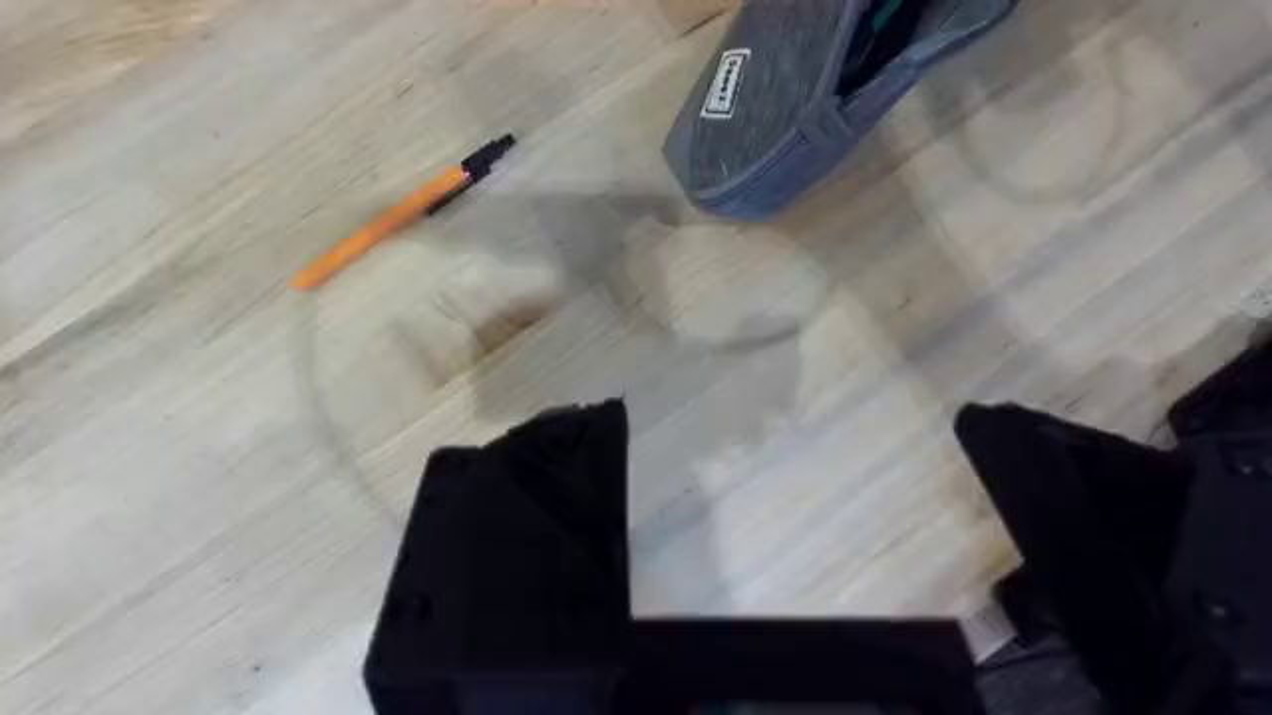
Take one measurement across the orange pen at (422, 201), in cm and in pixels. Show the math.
Real size ≈ 14.6 cm
Edge pixels: (295, 287), (513, 141)
Size in pixels = √((513 − 295)² + (287 − 141)²) = 262 px
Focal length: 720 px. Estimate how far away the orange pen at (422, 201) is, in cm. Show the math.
Depth = focal length × real size / size in pixels = 720 × 14.6 / 262 = 40.1 cm
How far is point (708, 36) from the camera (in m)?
0.42
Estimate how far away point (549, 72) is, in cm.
41.3
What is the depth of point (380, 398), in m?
0.41
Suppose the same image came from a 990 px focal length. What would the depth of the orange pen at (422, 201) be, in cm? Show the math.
Depth = focal length × real size / size in pixels = 990 × 14.6 / 262 = 55.2 cm
